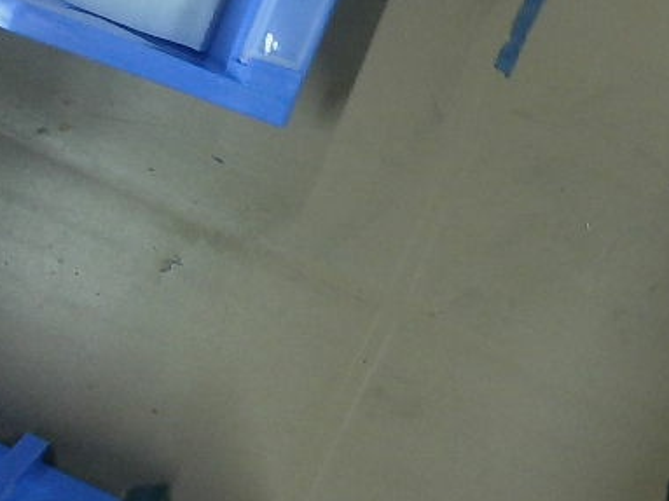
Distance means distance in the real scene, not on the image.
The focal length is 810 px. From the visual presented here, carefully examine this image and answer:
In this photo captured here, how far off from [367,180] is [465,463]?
0.537 ft

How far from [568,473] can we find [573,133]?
185 millimetres

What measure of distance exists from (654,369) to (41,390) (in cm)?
32.9

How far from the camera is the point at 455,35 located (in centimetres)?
40.2

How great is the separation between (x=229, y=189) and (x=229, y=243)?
2.8cm

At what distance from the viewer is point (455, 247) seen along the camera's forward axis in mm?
422

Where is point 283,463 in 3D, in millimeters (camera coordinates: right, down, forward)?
(-27, 115, 446)

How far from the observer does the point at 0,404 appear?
443mm

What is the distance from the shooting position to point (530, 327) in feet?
1.408

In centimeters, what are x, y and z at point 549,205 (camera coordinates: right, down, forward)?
(11.2, -2.4, 41.7)

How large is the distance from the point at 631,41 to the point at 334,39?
151mm

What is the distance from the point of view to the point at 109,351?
43.7 cm

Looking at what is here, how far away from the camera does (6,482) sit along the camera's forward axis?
16.50 inches

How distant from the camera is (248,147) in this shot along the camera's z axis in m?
0.415

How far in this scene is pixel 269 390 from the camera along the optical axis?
1.439 feet

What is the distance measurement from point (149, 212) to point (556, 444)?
9.87 inches

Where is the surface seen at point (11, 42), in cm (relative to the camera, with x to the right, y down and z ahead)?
(-16.3, -10.5, 40.8)

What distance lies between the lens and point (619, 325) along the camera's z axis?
0.428m
